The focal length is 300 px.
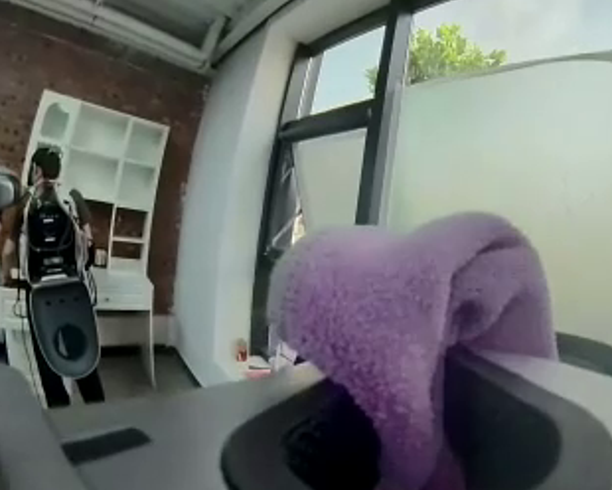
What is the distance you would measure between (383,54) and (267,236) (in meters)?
1.358

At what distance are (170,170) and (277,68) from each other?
144.2cm

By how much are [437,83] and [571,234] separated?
90.8 cm

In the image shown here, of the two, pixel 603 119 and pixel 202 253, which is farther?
pixel 202 253

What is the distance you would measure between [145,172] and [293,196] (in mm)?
1360

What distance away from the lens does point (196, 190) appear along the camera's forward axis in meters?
2.609

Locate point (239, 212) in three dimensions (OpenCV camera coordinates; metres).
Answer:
(-0.436, -0.206, 2.043)

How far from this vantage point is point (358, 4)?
1462 millimetres

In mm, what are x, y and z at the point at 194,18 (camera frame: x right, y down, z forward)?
(-1185, -1970, 2399)

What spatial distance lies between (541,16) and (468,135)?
0.638 metres

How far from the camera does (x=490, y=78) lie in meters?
0.930

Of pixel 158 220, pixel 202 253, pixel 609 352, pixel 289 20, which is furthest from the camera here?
pixel 158 220

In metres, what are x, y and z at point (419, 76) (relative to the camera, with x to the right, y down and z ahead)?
(0.521, -0.850, 1.264)

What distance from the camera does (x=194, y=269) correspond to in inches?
96.21

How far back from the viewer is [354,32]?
164.1cm

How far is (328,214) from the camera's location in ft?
5.964

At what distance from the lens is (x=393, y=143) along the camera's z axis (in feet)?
4.394

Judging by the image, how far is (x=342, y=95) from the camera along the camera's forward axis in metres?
1.783

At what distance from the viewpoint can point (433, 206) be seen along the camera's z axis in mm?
1164

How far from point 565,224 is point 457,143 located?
1.841 feet

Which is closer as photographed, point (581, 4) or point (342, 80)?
point (581, 4)

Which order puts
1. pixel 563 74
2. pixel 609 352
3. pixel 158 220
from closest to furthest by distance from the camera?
pixel 609 352 < pixel 563 74 < pixel 158 220

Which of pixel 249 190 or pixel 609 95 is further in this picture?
pixel 249 190
